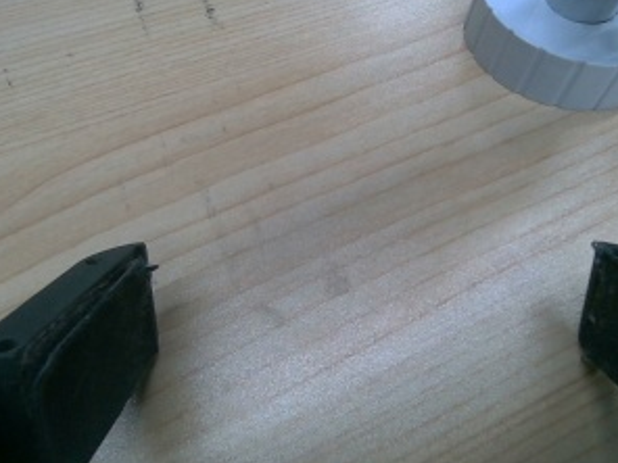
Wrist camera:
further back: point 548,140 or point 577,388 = Point 548,140
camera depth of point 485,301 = 10 cm
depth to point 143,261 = 8 cm
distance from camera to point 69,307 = 6 cm
